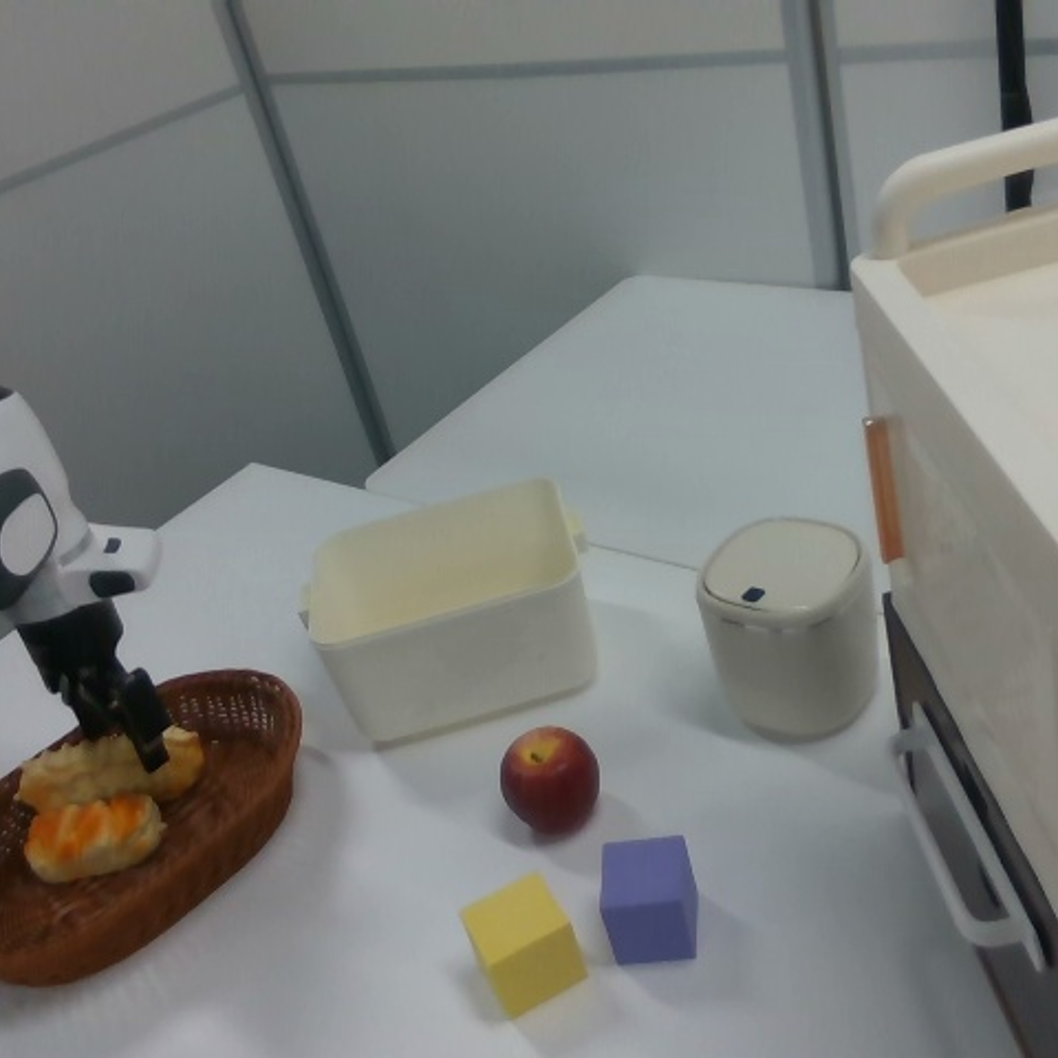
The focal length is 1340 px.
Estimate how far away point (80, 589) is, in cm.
104.6
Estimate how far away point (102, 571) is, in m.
1.045
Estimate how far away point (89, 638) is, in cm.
107.8
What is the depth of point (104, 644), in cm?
109.1
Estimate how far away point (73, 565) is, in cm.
103.9
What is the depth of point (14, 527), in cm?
94.6
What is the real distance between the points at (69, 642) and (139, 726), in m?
0.088
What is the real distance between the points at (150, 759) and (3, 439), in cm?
30.7
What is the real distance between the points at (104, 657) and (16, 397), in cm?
22.5
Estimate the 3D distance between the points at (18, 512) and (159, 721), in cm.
23.8
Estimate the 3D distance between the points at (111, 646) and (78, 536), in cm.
10.0
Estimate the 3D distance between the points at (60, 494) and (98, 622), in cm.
11.5
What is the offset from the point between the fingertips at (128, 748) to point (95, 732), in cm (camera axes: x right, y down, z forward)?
-3.7, -1.0, 2.2
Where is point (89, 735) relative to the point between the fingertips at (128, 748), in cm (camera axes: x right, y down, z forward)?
-4.1, -0.9, 1.7
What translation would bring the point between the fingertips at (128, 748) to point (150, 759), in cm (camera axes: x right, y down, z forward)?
3.4, 0.2, -4.4
